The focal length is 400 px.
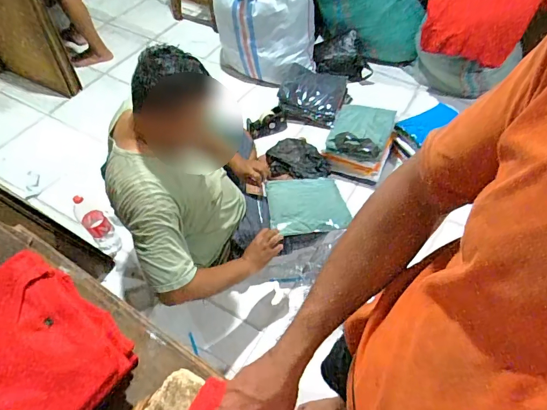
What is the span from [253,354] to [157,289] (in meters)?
0.434

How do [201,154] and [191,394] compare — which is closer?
[191,394]

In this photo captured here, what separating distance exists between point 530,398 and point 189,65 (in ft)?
3.277

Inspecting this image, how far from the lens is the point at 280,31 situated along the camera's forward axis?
2017 millimetres

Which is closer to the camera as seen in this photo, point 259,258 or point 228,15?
point 259,258

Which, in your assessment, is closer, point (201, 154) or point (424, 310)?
point (424, 310)

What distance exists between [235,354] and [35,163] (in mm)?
1331

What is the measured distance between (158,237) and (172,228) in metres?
0.050

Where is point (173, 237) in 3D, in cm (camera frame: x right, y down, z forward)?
(-27.4, 9.0, 111.9)

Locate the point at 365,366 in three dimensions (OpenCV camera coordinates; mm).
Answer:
(90, 158, 381)

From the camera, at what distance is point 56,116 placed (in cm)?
212.8

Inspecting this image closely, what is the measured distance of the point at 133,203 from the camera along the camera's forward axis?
43.22 inches

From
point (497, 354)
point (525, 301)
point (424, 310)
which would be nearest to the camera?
point (525, 301)

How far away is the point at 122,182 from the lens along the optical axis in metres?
1.122

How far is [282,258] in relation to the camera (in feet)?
4.898

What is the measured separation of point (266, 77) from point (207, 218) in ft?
3.929

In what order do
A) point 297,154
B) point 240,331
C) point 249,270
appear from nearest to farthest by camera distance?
point 249,270 → point 240,331 → point 297,154

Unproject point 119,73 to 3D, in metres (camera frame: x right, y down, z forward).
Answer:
(-0.850, -0.731, 2.270)

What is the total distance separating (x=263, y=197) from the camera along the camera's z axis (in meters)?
1.572

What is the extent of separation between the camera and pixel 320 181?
1527 millimetres

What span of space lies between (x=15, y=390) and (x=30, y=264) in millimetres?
176

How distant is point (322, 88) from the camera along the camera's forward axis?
1957 mm

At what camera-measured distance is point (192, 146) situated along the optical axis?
4.453 feet
